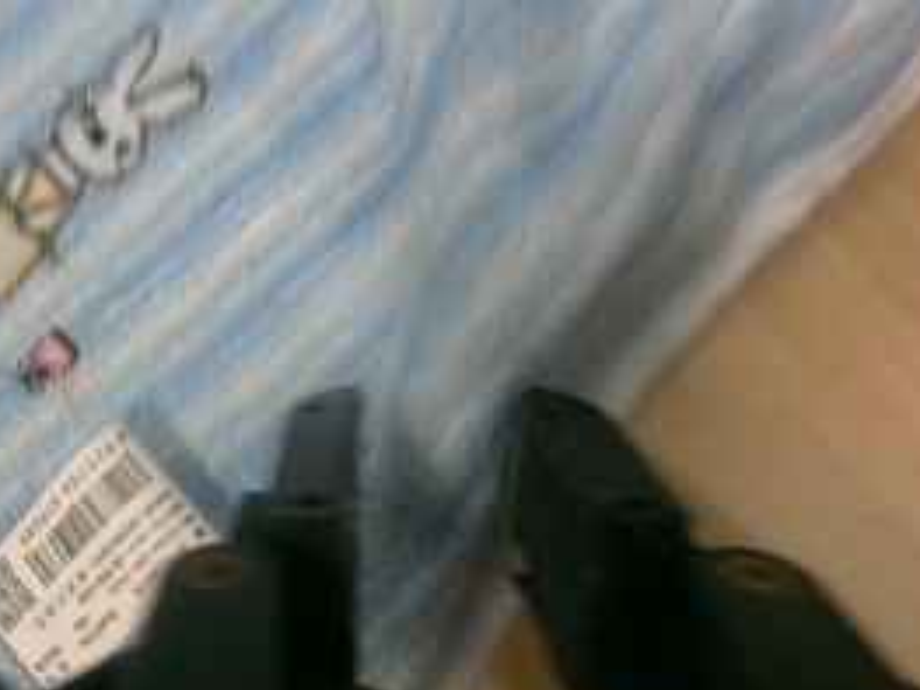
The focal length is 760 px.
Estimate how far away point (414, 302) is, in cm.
10.7
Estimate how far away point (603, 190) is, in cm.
10.2
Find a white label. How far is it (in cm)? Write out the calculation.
Pixel: (61, 586)
Edges: (9, 640), (167, 481)
Span in the image = √((167 − 9)² + (640 − 481)²) = 224 px
Real span ≈ 3.6 cm
Depth = focal length × real span / span in the image = 760 × 3.6 / 224 = 12.2 cm
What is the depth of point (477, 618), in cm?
10.0
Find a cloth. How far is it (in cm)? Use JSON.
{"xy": [435, 201], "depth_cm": 10.8}
